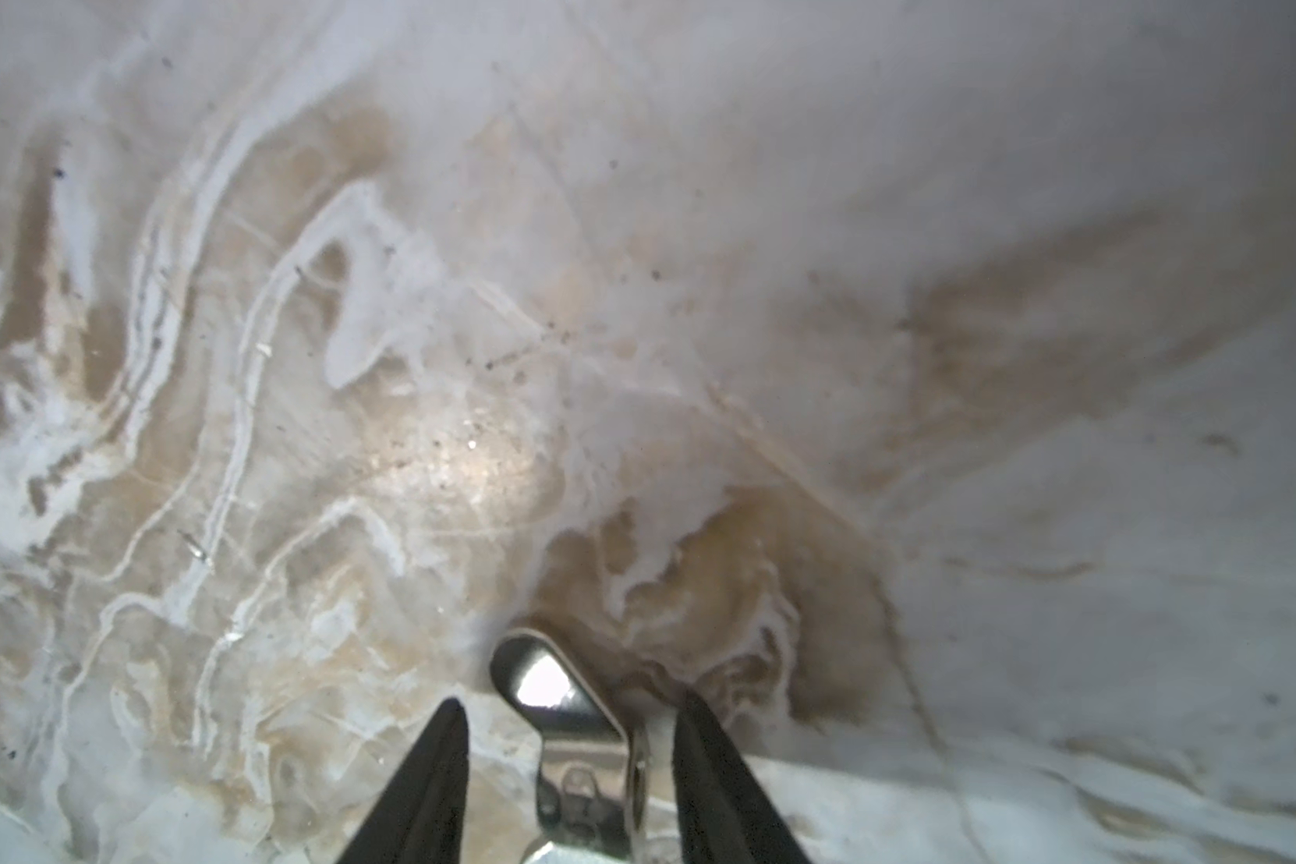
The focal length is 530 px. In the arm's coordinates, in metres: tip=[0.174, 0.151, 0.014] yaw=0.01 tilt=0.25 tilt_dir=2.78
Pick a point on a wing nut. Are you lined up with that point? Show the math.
Wing nut: at (579, 781)
Where the gripper would land: (574, 726)
Error right in the image ≈ 0.002 m
Error up in the image ≈ -0.005 m
Image right, in the arm's axes = (cos(yaw), sin(yaw)) = (cos(0.01), sin(0.01)) = (1.000, 0.010)
Image up, in the arm's axes = (-sin(yaw), cos(yaw)) = (-0.010, 1.000)
Move = error right * image right + error up * image up = 0.002 * (1.000, 0.010) + (-0.005) * (-0.010, 1.000) = (0.002, -0.005) m
Goal = tip + move = (0.174, 0.151) + (0.002, -0.005) = (0.176, 0.146) m
Distance to move = sqrt(0.002^2 + (-0.005)^2) = 0.005 m
Lined up (within 0.02 m)? 0.005 < 0.02, so yes
